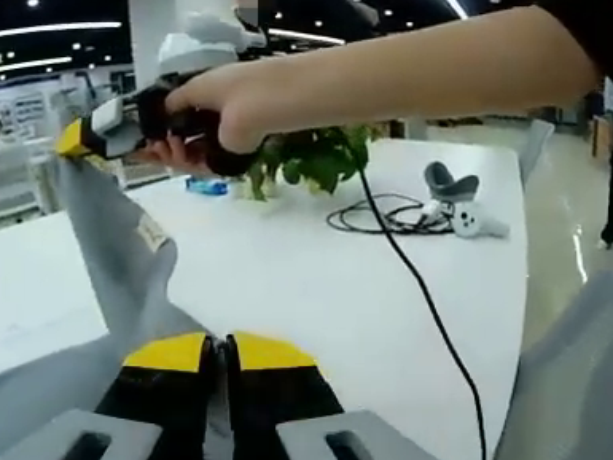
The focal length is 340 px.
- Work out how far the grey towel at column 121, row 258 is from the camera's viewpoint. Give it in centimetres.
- The grey towel at column 121, row 258 sits about 29.7 centimetres away.
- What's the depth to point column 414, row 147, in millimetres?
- Its depth is about 1647 millimetres.
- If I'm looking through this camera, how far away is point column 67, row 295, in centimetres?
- Estimated at 47.6 centimetres.
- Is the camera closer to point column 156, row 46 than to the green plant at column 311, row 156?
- No
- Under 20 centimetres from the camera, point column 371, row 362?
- No
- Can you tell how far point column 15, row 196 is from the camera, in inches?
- I'd estimate 73.0 inches.
